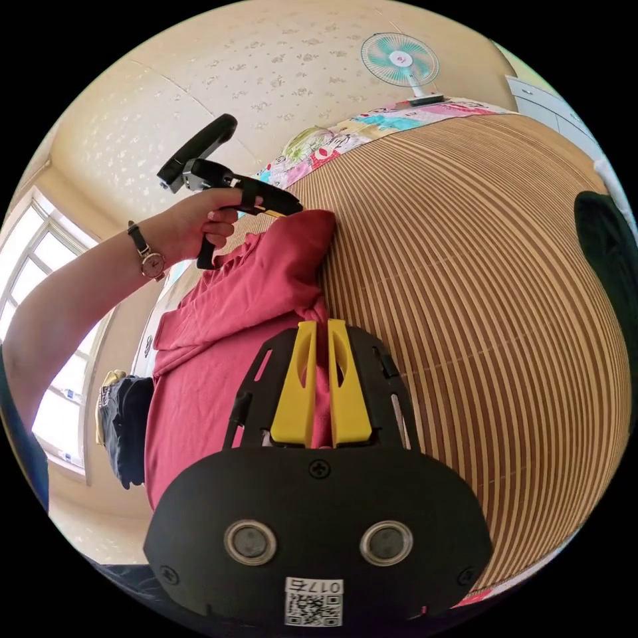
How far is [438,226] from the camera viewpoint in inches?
6.71

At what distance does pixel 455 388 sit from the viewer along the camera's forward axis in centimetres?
11.0

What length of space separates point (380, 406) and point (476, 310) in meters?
0.127

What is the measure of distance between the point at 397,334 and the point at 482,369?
0.252 ft

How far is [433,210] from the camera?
7.23 inches

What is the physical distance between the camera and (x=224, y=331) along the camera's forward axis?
0.799 feet

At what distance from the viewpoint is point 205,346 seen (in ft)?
0.920

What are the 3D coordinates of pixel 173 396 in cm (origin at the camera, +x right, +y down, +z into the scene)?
(-29.2, 14.4, 28.5)

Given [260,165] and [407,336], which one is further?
[260,165]

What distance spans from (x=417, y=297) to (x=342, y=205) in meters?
0.231

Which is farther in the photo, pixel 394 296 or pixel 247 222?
pixel 247 222

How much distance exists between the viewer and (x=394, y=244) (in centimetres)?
19.5

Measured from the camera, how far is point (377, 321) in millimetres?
167

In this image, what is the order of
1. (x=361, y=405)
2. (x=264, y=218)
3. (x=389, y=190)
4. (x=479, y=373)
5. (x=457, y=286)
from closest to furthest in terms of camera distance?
(x=361, y=405)
(x=479, y=373)
(x=457, y=286)
(x=389, y=190)
(x=264, y=218)

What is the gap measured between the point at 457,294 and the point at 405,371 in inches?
3.25

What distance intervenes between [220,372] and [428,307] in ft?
0.899

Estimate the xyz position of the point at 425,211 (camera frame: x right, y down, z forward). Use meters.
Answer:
(0.135, -0.144, 0.189)

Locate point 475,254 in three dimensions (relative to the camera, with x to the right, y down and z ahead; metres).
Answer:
(0.154, -0.068, 0.137)

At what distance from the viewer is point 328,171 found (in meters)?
0.407

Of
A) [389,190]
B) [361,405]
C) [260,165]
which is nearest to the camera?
[361,405]

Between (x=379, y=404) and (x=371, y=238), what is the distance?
209mm

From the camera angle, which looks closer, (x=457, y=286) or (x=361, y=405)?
(x=361, y=405)

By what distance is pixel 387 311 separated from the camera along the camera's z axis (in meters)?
0.165
